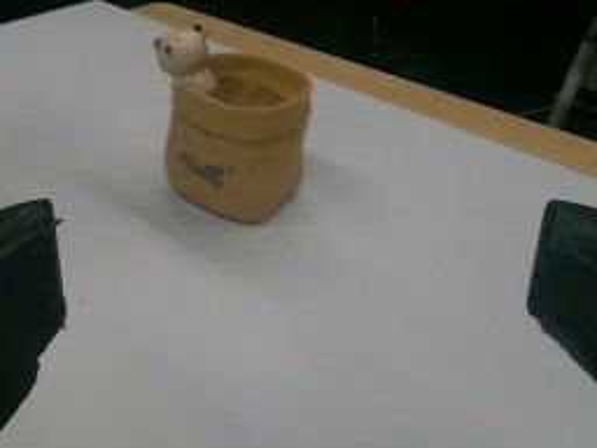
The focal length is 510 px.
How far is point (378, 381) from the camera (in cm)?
21.9
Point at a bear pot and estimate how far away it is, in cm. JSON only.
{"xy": [234, 134], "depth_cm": 26.3}
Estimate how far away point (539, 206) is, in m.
0.323
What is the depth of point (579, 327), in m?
0.078
